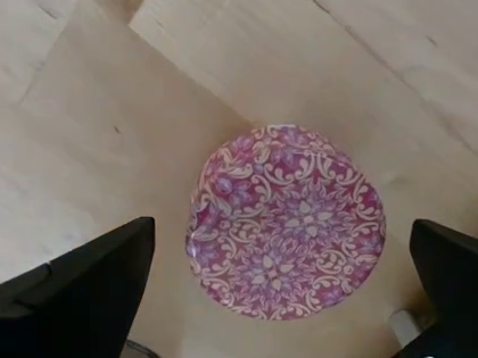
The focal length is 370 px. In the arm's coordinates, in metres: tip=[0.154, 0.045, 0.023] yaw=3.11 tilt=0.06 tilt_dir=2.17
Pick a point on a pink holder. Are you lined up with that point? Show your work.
Pink holder: pixel (286, 222)
Spot straight below the gripper: (288, 235)
Gap right in the picture ≈ -0.002 m
Gap up in the picture ≈ 0.008 m
Picture right, in the arm's axes = (cos(yaw), sin(yaw)) = (cos(3.11), sin(3.11)) = (-1.000, 0.032)
Picture up, in the arm's axes = (-sin(yaw), cos(yaw)) = (-0.032, -1.000)
Move = gap right × picture right + gap up × picture up = -0.002 × (-1.000, 0.032) + 0.008 × (-0.032, -1.000) = (0.002, -0.008) m
Goal = tip + move = (0.154, 0.045) + (0.002, -0.008) = (0.156, 0.037) m
Length of the move = √(0.002² + (-0.008)²) = 0.008 m
Lined up (within 0.02 m)? 0.008 < 0.02, so yes
